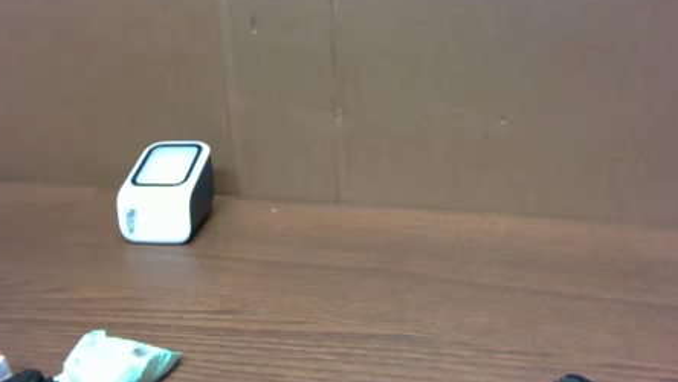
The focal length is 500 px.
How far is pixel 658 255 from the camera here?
1.677ft

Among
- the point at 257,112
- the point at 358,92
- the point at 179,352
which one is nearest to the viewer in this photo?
the point at 179,352

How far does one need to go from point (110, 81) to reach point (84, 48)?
0.187ft

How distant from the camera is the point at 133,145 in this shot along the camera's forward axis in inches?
28.48

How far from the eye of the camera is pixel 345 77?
0.60 metres

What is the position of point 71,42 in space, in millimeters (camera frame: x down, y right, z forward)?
(-210, -379, 687)

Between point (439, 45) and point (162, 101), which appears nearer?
point (439, 45)

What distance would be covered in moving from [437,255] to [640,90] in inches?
10.63

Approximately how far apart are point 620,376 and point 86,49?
0.73 m

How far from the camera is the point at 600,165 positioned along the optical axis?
56.9 cm

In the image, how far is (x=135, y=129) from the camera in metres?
0.71

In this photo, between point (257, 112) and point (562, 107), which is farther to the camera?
point (257, 112)

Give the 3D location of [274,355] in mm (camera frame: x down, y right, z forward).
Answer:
(130, -51, 382)

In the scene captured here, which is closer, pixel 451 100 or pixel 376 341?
pixel 376 341

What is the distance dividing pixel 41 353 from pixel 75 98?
0.46 metres

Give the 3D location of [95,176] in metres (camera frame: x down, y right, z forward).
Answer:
(-0.023, -0.387, 0.768)

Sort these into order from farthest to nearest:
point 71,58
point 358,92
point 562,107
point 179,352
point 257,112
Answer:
point 71,58
point 257,112
point 358,92
point 562,107
point 179,352

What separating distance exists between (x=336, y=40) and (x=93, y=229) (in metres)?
0.38

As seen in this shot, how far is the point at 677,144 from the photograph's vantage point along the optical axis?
54.1 cm

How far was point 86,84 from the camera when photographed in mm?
707

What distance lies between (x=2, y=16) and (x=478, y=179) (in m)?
0.71

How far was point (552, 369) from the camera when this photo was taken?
363 mm

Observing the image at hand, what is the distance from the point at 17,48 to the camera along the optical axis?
72.0cm
